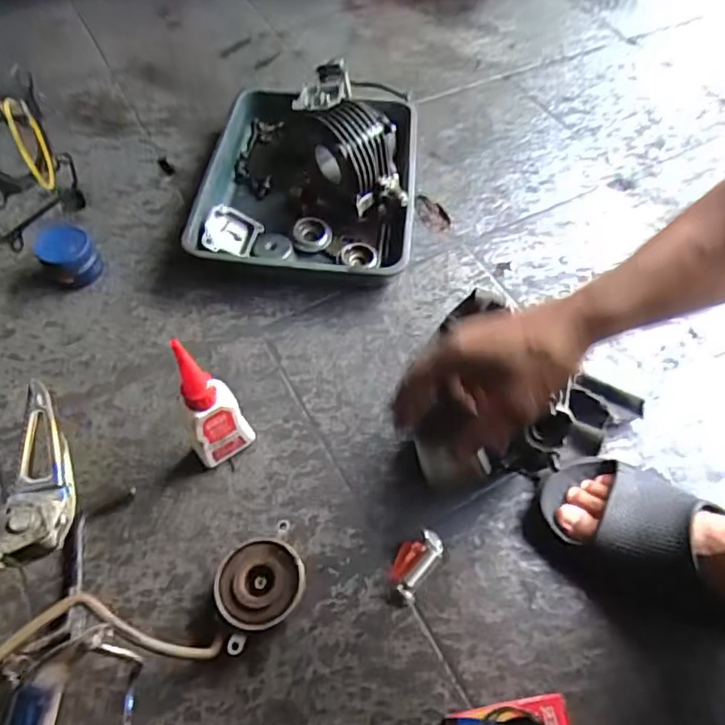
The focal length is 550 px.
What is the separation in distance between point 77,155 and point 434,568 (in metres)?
0.796

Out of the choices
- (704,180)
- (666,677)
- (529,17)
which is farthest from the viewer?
(529,17)

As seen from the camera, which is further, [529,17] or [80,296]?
[529,17]

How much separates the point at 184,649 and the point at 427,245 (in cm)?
53.3

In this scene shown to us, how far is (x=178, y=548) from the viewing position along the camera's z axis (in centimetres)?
53.2

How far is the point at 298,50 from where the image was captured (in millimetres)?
1003

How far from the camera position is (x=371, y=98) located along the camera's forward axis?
0.838m

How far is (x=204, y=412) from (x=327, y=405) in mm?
159

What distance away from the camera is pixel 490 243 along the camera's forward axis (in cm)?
73.5

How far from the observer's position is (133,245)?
2.448ft

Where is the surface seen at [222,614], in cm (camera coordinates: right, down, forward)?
(-11.7, 21.1, 46.8)

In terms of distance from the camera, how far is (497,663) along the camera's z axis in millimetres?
475

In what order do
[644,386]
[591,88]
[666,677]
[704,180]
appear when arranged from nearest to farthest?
[666,677]
[644,386]
[704,180]
[591,88]

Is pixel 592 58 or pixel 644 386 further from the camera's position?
pixel 592 58

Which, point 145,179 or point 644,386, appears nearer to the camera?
point 644,386

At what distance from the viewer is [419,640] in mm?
485

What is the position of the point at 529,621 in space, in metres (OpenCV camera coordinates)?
(0.151, 0.233, 0.493)

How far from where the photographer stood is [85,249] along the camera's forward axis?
0.691m

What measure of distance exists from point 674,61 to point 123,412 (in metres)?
1.046

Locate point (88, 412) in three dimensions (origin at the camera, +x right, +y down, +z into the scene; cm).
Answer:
(-29.4, 5.4, 60.7)

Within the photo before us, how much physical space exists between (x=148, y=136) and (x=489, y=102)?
0.552 m

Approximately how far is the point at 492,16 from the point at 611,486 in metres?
0.902

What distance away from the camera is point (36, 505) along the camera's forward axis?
307 millimetres
